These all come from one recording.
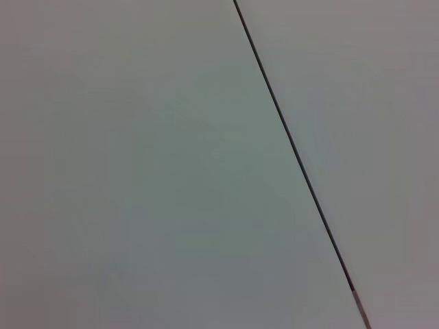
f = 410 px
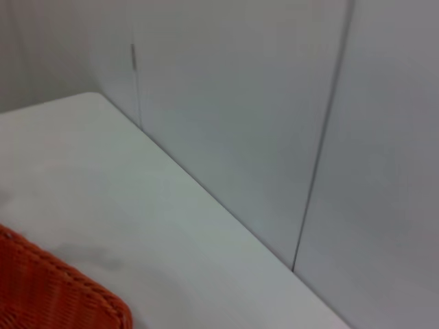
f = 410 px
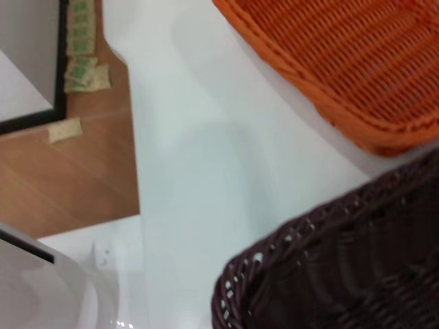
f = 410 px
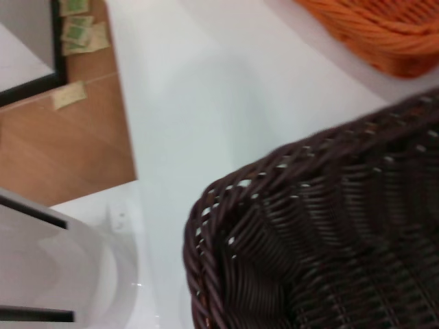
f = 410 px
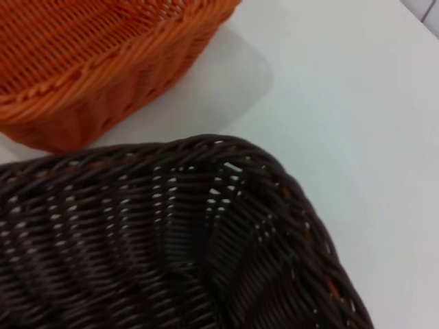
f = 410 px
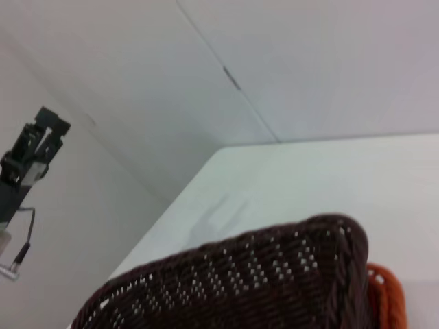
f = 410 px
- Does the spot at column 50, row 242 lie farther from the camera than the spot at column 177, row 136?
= Yes
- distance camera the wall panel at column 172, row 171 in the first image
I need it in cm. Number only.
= 42.3
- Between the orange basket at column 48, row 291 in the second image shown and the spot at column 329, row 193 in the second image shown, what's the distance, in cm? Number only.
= 30.1
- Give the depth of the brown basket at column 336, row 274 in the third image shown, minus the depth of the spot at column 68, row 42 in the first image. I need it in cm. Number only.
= -16.2
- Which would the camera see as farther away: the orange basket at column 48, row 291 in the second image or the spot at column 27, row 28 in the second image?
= spot at column 27, row 28 in the second image
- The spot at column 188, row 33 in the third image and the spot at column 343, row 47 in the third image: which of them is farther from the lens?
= spot at column 188, row 33 in the third image
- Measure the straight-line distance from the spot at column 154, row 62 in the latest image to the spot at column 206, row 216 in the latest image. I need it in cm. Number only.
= 29.4
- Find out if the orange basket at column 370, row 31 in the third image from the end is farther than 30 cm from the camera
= No
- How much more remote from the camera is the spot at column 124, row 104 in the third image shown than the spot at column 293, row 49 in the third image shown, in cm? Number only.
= 93.5
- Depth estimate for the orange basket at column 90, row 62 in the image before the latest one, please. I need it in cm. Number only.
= 21.2
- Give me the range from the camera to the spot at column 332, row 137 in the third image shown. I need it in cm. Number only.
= 35.8
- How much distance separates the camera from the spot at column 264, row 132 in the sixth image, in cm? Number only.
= 70.4
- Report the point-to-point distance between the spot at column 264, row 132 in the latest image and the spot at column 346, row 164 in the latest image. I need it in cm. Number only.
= 18.7
